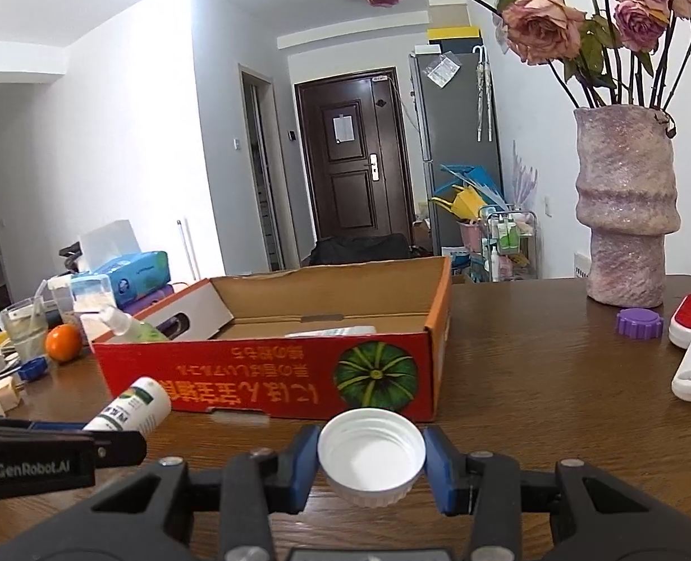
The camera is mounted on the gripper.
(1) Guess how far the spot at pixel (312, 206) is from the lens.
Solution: 5.00 meters
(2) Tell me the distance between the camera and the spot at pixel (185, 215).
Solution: 2.88 meters
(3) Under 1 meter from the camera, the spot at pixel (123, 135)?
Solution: no
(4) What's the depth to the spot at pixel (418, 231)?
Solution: 4.58 meters
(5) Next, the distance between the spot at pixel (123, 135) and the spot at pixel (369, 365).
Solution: 3.29 meters
